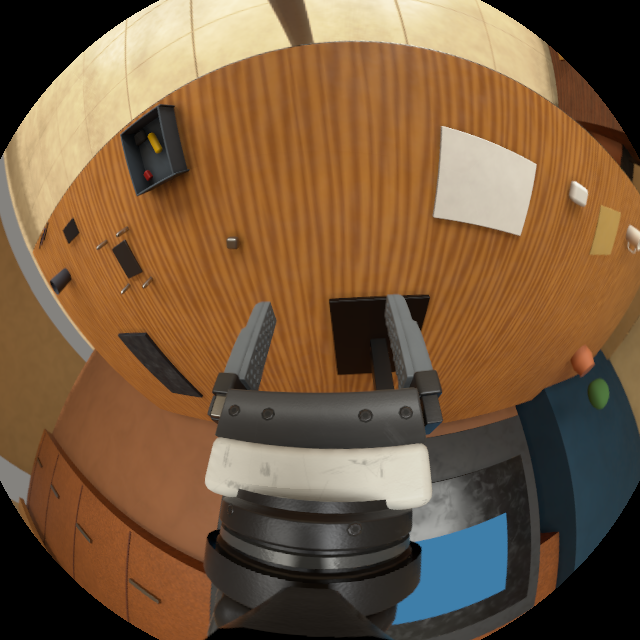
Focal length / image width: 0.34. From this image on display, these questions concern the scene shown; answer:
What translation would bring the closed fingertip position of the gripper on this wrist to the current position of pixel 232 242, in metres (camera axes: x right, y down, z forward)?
(-0.208, -0.173, 0.320)

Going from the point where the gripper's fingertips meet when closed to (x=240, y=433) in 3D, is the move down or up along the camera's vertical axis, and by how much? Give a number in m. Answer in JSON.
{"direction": "down", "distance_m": 0.044}

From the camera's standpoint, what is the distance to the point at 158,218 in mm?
414

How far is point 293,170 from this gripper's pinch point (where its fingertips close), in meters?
0.373

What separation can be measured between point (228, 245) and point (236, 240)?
0.024 metres

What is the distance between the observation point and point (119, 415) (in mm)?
1705

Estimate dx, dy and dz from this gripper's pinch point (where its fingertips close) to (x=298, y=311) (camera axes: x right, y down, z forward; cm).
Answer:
(-6.7, -1.7, 48.7)

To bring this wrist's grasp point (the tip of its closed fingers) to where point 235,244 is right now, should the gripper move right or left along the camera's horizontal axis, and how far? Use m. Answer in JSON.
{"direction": "left", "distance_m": 0.202}

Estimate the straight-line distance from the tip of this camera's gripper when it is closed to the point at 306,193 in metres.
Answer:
0.365

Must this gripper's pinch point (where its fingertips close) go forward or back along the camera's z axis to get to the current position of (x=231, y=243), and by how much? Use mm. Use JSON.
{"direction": "forward", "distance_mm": 322}

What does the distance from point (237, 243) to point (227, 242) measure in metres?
0.025

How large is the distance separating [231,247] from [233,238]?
2.3 centimetres

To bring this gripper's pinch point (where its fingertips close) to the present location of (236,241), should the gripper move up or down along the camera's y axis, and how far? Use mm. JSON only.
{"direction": "up", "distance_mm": 175}

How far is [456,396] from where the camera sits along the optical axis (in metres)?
0.978

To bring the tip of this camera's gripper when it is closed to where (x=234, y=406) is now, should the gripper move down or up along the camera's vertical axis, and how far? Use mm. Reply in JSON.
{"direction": "down", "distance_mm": 38}

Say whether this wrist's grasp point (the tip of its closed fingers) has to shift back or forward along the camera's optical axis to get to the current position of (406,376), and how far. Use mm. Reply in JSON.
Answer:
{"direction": "back", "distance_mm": 48}

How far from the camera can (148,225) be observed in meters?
0.424

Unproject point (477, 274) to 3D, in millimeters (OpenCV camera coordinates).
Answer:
(439, -127, 481)

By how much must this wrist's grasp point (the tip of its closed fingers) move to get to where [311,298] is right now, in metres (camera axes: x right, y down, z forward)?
(-0.028, -0.051, 0.452)

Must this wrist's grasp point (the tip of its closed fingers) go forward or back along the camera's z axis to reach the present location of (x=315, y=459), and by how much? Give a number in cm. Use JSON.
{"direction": "back", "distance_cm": 7.8}
